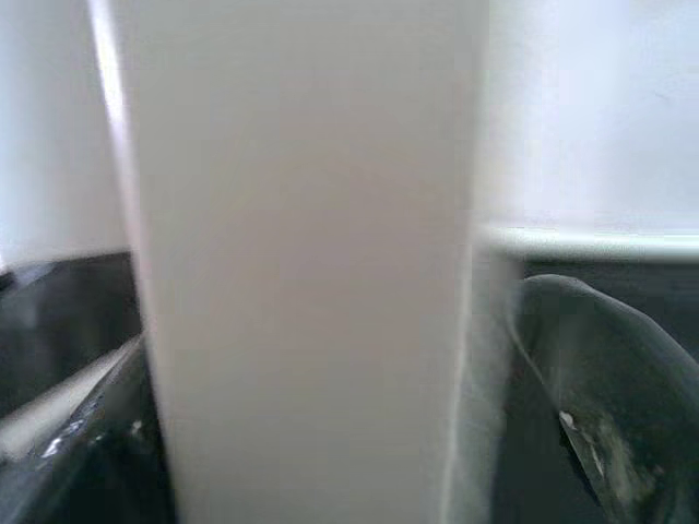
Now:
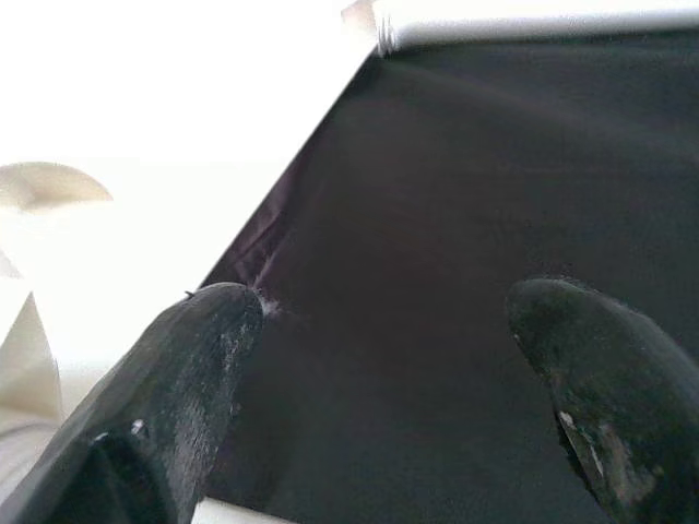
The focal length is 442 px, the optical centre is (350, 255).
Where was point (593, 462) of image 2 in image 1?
on the gripper
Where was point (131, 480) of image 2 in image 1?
on the gripper
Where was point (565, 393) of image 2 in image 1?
on the gripper
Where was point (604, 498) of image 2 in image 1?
on the gripper
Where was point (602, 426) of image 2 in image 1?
on the gripper
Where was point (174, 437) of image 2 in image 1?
on the gripper
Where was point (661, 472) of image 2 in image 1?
on the gripper
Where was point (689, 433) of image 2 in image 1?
on the gripper
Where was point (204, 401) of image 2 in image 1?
on the gripper
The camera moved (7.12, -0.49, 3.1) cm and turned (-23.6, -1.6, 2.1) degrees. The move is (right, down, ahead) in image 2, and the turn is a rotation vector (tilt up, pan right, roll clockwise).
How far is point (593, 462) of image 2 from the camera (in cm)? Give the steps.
In image 1: it moves with the camera, so can't triangulate
Estimated depth ≈ 7.0 cm
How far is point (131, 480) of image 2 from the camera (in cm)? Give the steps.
In image 1: it moves with the camera, so can't triangulate
Estimated depth ≈ 5.7 cm
